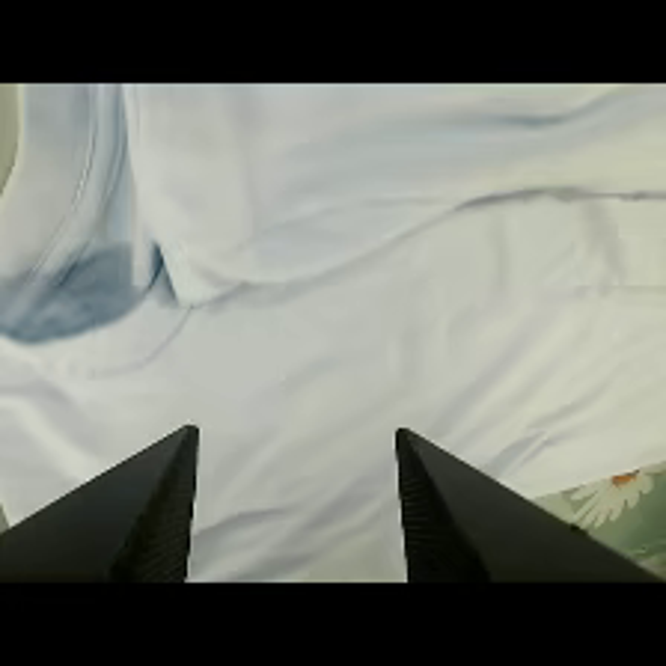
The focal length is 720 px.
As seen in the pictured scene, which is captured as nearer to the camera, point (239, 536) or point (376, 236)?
point (376, 236)

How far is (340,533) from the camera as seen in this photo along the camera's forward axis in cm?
40.5

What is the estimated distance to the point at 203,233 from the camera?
0.268 metres

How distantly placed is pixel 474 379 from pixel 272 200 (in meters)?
0.177

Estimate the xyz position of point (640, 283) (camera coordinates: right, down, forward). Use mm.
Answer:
(200, -37, 431)

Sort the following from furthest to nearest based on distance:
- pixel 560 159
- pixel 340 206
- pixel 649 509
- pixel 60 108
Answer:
pixel 649 509, pixel 560 159, pixel 340 206, pixel 60 108

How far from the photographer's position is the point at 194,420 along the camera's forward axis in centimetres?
31.3

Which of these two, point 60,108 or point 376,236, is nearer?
point 60,108

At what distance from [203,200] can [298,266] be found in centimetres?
5.4

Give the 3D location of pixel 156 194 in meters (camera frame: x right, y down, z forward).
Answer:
(-0.054, -0.053, 0.251)

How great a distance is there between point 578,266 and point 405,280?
119 millimetres

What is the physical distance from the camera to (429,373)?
14.77 inches

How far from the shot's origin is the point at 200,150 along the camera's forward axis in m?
0.250

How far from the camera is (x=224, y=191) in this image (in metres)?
0.264

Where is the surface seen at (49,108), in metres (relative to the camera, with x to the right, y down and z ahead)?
(-0.080, -0.072, 0.219)

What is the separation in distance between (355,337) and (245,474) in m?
0.085

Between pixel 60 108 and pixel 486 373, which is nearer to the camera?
pixel 60 108

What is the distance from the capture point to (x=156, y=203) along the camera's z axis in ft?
0.829

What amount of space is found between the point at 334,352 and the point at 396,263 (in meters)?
0.050

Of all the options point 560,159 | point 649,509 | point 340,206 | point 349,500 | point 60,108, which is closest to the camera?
point 60,108

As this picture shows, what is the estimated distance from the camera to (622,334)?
1.474 ft

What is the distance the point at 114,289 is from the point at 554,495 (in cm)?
37.0

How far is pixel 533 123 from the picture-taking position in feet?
1.057
